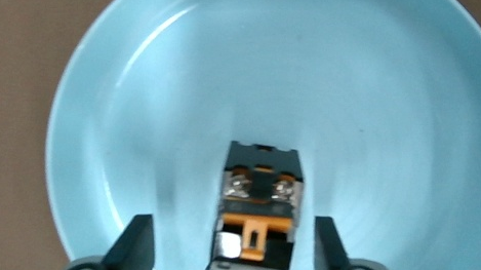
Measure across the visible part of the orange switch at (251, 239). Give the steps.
Actual span ≈ 2.8 cm
Edge pixels: (215, 233), (292, 247)
Span in the image = √((292 − 215)² + (247 − 233)²) = 78 px
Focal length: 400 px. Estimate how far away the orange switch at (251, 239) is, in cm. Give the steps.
Distance from the camera = focal length × actual span / span in the image = 400 × 2.8 / 78 = 14.4 cm
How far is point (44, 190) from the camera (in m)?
0.179
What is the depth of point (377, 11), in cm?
15.1
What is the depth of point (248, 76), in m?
0.160
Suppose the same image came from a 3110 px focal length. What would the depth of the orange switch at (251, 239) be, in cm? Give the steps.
Distance from the camera = focal length × actual span / span in the image = 3110 × 2.8 / 78 = 111.6 cm
